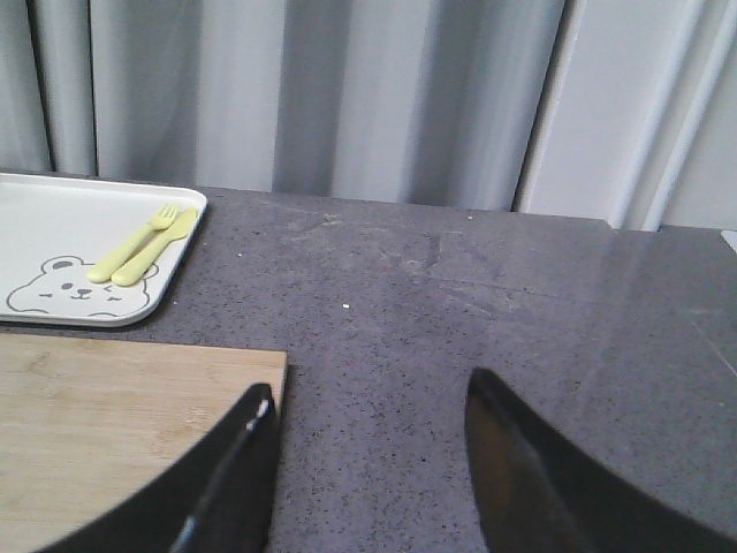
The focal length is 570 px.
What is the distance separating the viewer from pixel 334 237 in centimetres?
64.8

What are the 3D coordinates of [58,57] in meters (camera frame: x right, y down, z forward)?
(-0.351, -0.236, 0.655)

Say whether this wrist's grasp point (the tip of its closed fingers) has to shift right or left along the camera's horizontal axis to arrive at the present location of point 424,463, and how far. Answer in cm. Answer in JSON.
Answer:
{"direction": "right", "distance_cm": 3.7}

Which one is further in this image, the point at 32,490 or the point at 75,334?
the point at 75,334

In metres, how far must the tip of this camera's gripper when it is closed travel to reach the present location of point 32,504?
0.286

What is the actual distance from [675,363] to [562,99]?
1.086ft

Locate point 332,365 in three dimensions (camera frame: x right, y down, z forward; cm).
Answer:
(-2.7, 8.3, 45.9)

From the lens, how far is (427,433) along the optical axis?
0.406 metres

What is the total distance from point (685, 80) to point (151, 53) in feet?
2.038

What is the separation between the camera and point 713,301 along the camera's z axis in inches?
24.02

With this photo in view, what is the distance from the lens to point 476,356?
0.488 meters

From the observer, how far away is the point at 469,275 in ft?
1.981

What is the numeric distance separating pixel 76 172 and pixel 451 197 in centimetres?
48.7

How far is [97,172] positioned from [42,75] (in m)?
0.127

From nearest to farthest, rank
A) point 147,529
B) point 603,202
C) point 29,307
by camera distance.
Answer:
point 147,529 < point 29,307 < point 603,202

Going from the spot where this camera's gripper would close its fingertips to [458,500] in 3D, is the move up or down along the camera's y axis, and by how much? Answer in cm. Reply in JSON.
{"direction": "down", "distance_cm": 11.8}

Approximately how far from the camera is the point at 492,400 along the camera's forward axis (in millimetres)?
98

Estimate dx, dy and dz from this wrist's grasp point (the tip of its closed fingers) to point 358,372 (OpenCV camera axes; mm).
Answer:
(-8, 56, 337)

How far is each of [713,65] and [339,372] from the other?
0.541m

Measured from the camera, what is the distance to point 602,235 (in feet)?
2.366

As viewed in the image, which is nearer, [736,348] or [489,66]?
[736,348]

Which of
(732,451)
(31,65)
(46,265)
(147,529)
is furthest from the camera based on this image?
(31,65)

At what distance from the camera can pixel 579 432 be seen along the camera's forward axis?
424 millimetres

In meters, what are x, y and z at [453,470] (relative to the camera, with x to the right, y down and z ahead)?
(0.059, 0.138, 0.381)

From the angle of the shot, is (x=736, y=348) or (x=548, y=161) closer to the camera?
(x=736, y=348)

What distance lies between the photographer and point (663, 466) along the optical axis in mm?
404

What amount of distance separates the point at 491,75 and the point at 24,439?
1.941 ft
